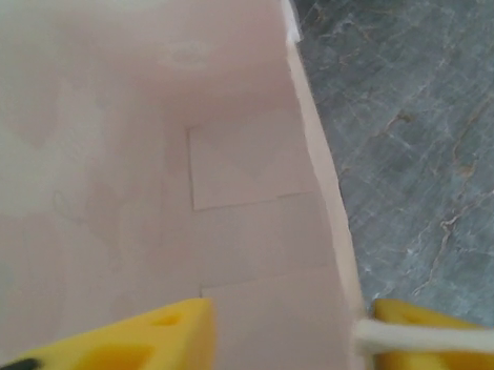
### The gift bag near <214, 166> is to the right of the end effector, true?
no

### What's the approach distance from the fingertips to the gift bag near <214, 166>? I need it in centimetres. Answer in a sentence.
The gripper's remaining advance to be level with the gift bag near <214, 166> is 24.7 centimetres.

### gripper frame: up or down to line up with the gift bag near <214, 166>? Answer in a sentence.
In the tool frame, the vertical direction toward the gift bag near <214, 166> is down.

